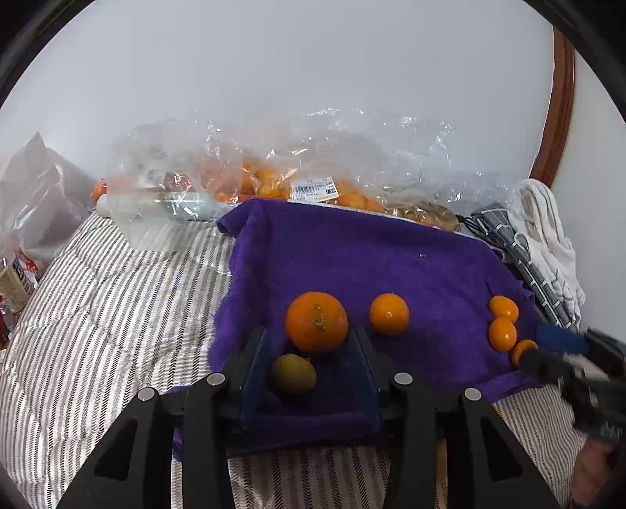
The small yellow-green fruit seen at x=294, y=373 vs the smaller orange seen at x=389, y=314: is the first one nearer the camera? yes
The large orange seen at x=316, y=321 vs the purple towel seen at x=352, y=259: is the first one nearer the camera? yes
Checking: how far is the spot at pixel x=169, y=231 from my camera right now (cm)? approx. 22.6 centimetres
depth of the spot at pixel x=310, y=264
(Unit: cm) approx. 22.1 centimetres
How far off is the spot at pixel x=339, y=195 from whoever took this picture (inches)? approx. 11.7 inches
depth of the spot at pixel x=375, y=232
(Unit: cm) approx. 26.0 centimetres
